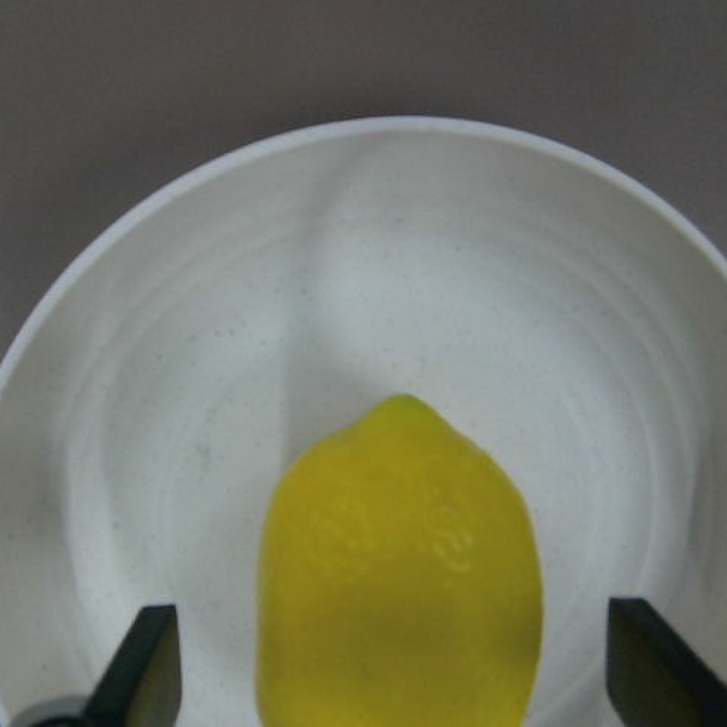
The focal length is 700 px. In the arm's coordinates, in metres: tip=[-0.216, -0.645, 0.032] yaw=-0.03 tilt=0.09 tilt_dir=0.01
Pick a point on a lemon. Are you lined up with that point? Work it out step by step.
Lemon: pixel (402, 583)
Spot straight below the gripper: (388, 617)
Offset right in the image ≈ -0.002 m
Offset up in the image ≈ 0.020 m
Image right, in the arm's axes = (cos(yaw), sin(yaw)) = (cos(-0.03), sin(-0.03)) = (1.000, -0.030)
Image up, in the arm's axes = (-sin(yaw), cos(yaw)) = (0.030, 1.000)
Move = offset right · image right + offset up · image up = -0.002 · (1.000, -0.030) + 0.020 · (0.030, 1.000) = (-0.001, 0.020) m
Goal = tip + move = (-0.216, -0.645) + (-0.001, 0.020) = (-0.217, -0.625) m
Distance to move = √((-0.001)² + 0.020²) = 0.02002 m
Lined up (within 0.02 m)? 0.02002 ≥ 0.02, so no
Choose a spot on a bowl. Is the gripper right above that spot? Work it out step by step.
Bowl: pixel (470, 265)
Spot straight below the gripper: (388, 617)
Offset right in the image ≈ 0.024 m
Offset up in the image ≈ 0.079 m
Image right, in the arm's axes = (cos(yaw), sin(yaw)) = (cos(-0.03), sin(-0.03)) = (1.000, -0.030)
Image up, in the arm's axes = (-sin(yaw), cos(yaw)) = (0.030, 1.000)
Move = offset right · image right + offset up · image up = 0.024 · (1.000, -0.030) + 0.079 · (0.030, 1.000) = (0.026, 0.078) m
Goal = tip + move = (-0.216, -0.645) + (0.026, 0.078) = (-0.190, -0.567) m
Distance to move = √(0.026² + 0.078²) = 0.082 m
Lined up (within 0.02 m)? 0.082 ≥ 0.02, so no
